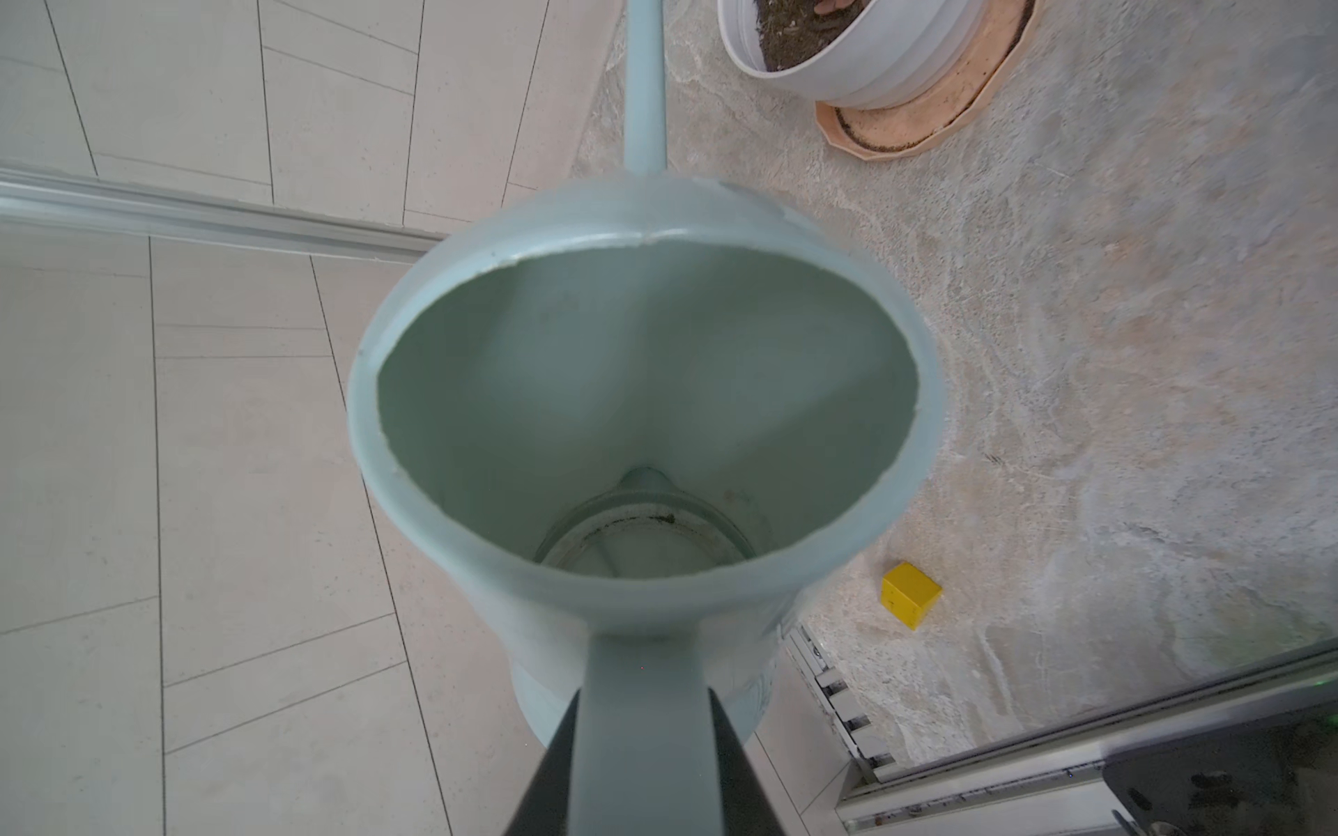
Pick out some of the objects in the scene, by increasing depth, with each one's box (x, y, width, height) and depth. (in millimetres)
- white flower pot: [717, 0, 269, 109]; 245 mm
- terracotta plant saucer: [816, 0, 227, 161]; 310 mm
- yellow cube: [880, 562, 62, 68]; 323 mm

